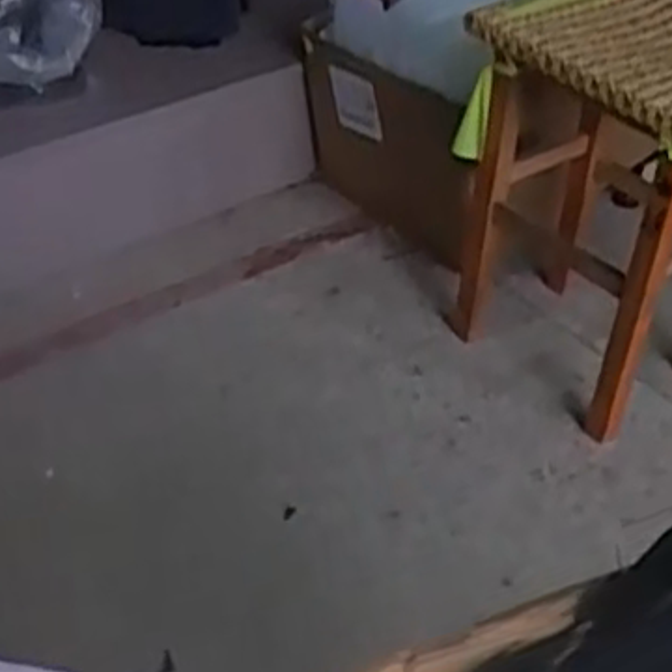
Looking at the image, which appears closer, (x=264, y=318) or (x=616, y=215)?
(x=264, y=318)

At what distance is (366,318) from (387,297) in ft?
0.25

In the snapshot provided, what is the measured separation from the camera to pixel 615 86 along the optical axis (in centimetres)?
126.6

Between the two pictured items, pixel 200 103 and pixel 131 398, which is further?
pixel 200 103

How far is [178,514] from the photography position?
1.39 meters

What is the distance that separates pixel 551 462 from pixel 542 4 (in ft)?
1.85

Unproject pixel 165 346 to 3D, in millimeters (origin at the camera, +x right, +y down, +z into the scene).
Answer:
(-229, 13, 1615)

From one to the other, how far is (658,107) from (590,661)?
0.81 metres

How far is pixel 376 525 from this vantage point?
1415 mm

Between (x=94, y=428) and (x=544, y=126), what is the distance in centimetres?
69.6

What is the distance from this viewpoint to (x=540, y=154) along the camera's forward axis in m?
1.61

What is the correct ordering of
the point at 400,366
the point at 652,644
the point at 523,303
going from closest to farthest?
1. the point at 652,644
2. the point at 400,366
3. the point at 523,303

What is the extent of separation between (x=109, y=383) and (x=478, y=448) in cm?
48.1

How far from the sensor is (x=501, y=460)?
1505mm

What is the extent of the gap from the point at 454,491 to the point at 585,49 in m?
0.55

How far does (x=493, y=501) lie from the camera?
1.46 m

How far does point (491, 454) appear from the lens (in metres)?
1.51

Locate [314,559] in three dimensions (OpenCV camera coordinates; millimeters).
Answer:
(-24, 254, 1371)

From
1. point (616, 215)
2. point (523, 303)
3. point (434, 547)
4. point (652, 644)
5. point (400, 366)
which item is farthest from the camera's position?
point (616, 215)

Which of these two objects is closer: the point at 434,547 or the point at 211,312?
the point at 434,547

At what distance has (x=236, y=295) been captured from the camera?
1.72m

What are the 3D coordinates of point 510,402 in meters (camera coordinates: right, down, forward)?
(0.232, 0.088, 1.580)

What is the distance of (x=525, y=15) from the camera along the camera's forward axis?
1.37 m
